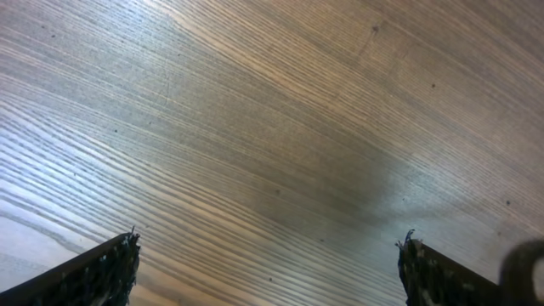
Input: How much distance separates the camera from point (291, 158)?
Output: 27.7 centimeters
Input: Has point (314, 197) got more than 13 centimeters of space between it and the camera? Reply YES or NO.
Output: YES
Input: From point (497, 37), how far is point (144, 36)?
Output: 33.0 centimeters
Input: Please tell me the depth of point (252, 201) as seen from the camera.
Output: 28.5 centimeters
Input: Could you estimate how far point (207, 135) is from the camera?
Output: 26.2 centimeters
Input: In three-dimensional space, how far apart are point (252, 201) and point (291, 158)?
Output: 6.1 centimeters
Input: farther from camera: point (84, 47) or point (497, 37)?
Output: Point (497, 37)
